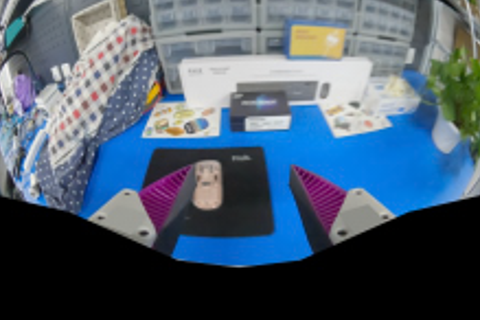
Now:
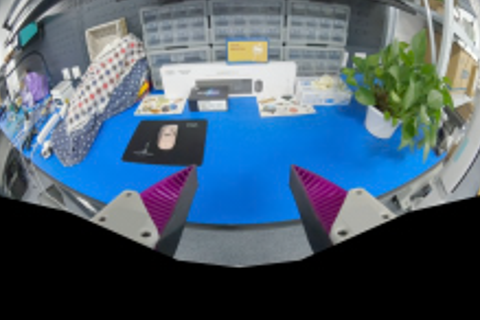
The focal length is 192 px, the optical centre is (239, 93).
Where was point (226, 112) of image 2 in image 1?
[287, 132]
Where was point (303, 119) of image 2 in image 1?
[383, 137]
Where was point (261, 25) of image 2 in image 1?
[331, 5]
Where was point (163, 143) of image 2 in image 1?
[202, 199]
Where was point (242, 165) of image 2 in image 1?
hidden
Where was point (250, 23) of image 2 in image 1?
[317, 0]
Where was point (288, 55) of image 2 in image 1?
[358, 49]
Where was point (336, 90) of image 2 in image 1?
[408, 97]
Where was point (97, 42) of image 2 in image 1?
[88, 31]
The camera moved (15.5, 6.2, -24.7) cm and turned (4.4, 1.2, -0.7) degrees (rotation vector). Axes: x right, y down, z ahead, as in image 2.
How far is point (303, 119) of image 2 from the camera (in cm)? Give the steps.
Same point in image 1: (383, 137)
Lens distortion: too large to triangulate
Depth by eye ≈ 64.1 cm
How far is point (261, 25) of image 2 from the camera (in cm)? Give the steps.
Same point in image 1: (331, 5)
Lens distortion: too large to triangulate
Depth by eye ≈ 70.0 cm
